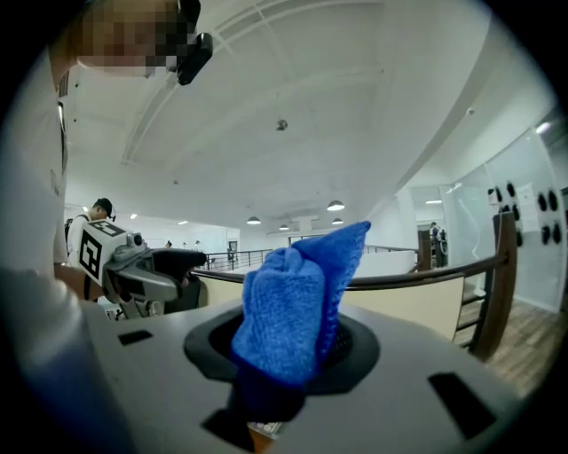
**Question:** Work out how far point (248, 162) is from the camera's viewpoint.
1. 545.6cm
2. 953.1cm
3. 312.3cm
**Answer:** 3. 312.3cm

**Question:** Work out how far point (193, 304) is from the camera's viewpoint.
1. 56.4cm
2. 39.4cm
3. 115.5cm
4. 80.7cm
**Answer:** 4. 80.7cm

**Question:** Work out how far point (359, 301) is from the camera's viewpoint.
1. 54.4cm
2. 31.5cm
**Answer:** 1. 54.4cm

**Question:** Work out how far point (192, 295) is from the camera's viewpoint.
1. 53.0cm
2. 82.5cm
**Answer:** 2. 82.5cm

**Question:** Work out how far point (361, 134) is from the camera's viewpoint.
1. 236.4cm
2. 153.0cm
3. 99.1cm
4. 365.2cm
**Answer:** 1. 236.4cm

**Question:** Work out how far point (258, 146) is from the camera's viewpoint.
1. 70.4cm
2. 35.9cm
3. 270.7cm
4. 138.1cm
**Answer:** 3. 270.7cm

